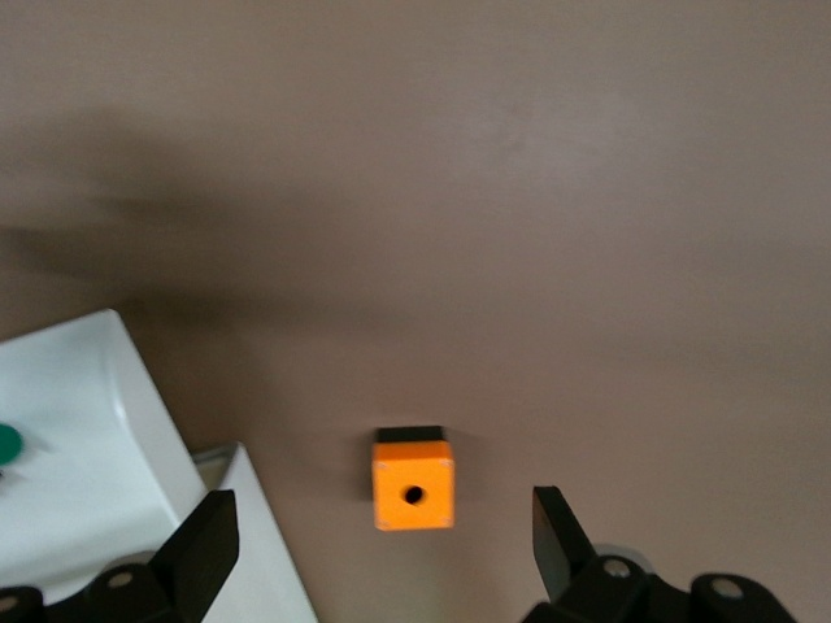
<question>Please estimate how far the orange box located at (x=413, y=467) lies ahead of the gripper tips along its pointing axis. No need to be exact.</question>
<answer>29 cm</answer>
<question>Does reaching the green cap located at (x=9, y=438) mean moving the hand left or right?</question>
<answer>Left</answer>
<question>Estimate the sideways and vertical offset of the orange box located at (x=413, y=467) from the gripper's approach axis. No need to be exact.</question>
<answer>1 cm right / 12 cm down</answer>
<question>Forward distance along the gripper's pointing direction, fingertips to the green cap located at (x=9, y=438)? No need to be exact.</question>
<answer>24 cm</answer>
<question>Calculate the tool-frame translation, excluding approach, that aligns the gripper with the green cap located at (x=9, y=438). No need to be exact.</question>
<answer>32 cm left / 7 cm down</answer>
